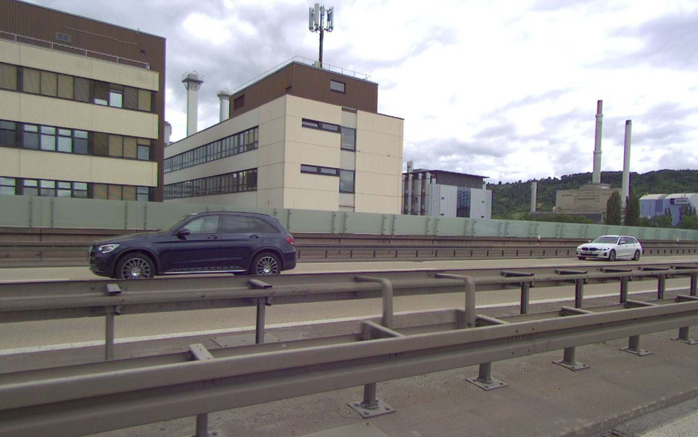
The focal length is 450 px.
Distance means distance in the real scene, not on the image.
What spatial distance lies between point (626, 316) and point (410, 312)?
2529 mm

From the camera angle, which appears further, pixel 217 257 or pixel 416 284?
pixel 217 257

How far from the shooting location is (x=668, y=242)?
38.9 m

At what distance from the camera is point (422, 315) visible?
5946 millimetres

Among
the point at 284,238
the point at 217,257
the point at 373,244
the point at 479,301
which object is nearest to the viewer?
the point at 479,301

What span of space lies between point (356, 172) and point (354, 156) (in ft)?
5.06

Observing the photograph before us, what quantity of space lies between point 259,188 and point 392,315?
39.5 metres

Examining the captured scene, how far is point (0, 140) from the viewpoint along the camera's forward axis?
3438cm

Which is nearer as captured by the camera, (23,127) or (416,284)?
(416,284)

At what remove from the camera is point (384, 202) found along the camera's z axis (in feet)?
158

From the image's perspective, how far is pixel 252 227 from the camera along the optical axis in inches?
455

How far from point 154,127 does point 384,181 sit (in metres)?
23.1

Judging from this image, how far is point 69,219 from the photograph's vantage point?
15.5m

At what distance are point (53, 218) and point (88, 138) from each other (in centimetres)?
2659

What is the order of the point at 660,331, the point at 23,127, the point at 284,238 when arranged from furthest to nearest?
the point at 23,127, the point at 284,238, the point at 660,331

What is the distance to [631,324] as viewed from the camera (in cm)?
491

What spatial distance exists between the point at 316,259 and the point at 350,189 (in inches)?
1353

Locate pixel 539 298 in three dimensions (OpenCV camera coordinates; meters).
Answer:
(3.32, 1.34, 7.92)

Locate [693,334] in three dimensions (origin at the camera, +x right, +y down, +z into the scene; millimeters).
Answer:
(4844, 1566, 6435)

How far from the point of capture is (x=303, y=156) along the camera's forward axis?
41877mm

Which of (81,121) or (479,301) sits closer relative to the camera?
(479,301)

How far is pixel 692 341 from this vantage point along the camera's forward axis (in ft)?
19.8

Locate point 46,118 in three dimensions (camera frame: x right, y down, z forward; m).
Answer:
(-24.50, -7.76, 36.02)
